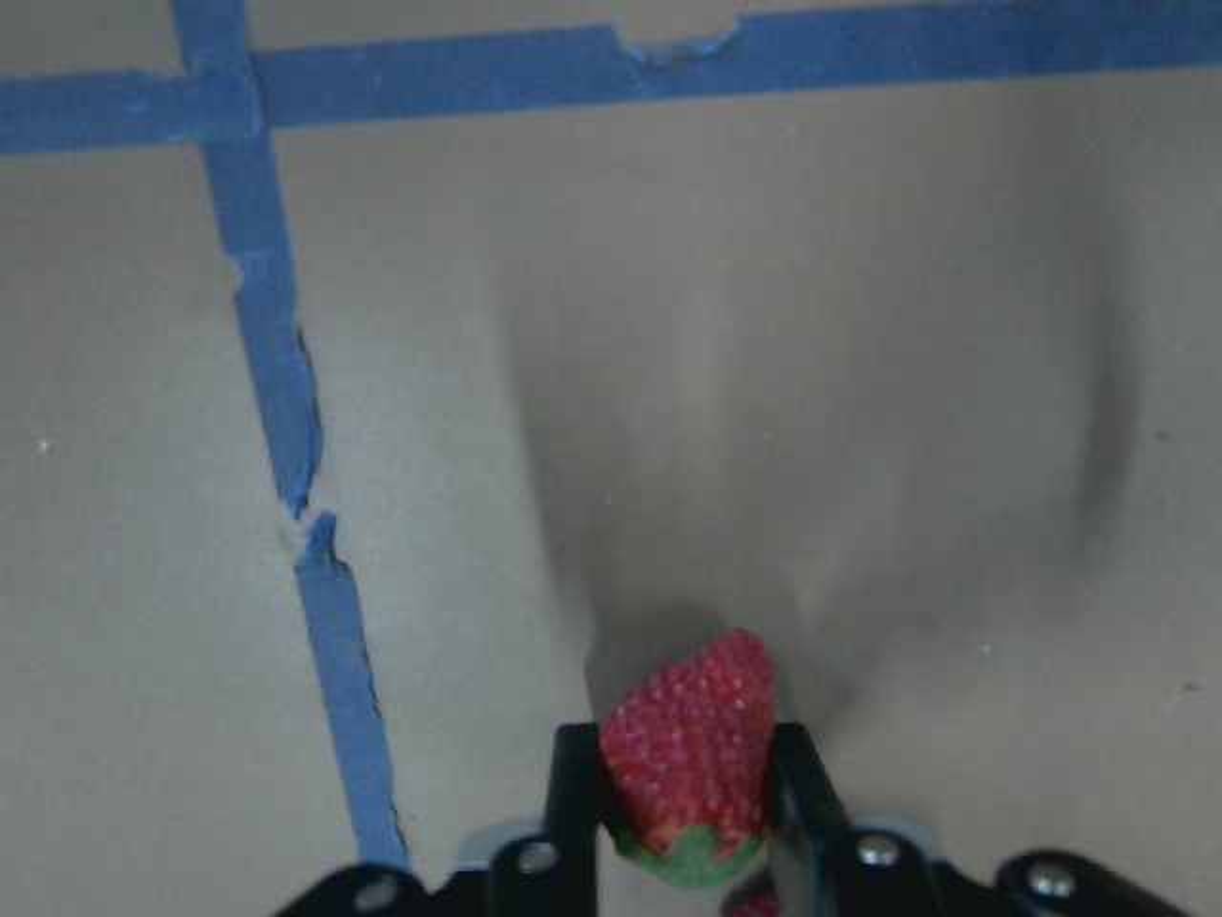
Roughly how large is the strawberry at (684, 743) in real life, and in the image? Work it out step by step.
True size ≈ 3.2 cm
Endpoints: (672, 851), (695, 652)
Size in pixels = √((695 − 672)² + (851 − 652)²) = 200 px
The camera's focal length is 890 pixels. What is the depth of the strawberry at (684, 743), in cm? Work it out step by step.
Distance = focal length × true size ÷ size in pixels = 890 × 3.2 ÷ 200 = 14.2 cm
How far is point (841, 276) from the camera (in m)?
0.13
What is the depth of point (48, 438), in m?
0.14
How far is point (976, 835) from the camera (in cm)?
17.2
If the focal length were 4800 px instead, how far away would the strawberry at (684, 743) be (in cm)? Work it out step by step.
Distance = focal length × true size ÷ size in pixels = 4800 × 3.2 ÷ 200 = 76.8 cm
